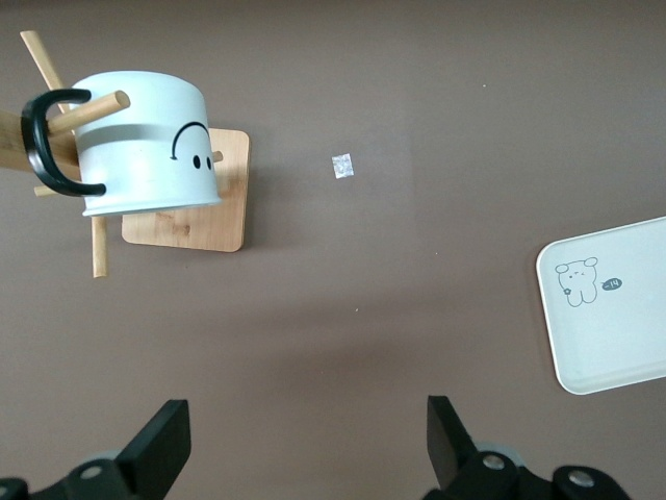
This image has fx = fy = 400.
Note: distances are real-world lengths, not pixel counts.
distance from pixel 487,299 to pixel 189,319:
16.3 inches
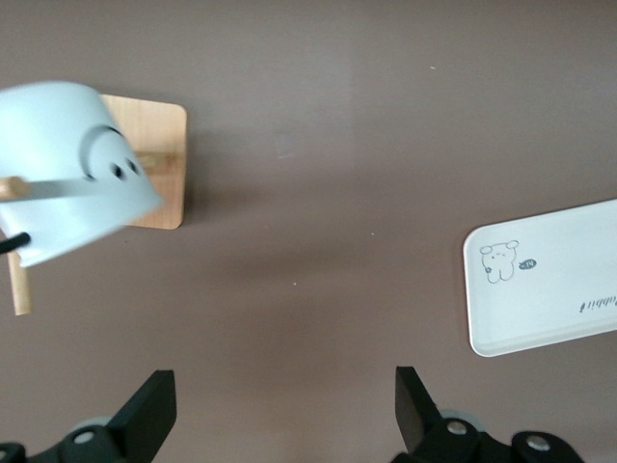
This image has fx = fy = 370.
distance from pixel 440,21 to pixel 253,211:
13.5 inches
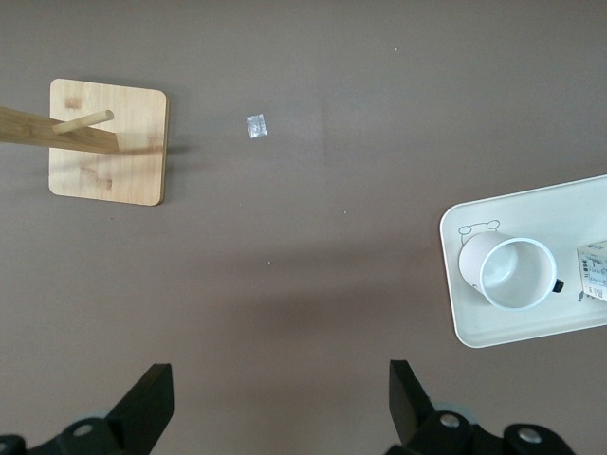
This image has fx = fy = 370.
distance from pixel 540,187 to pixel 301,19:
16.1 inches
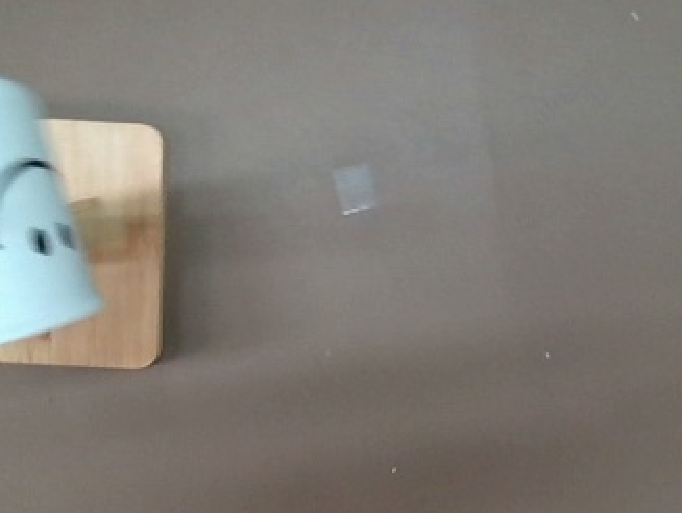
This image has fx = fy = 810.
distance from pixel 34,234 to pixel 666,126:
16.5 inches
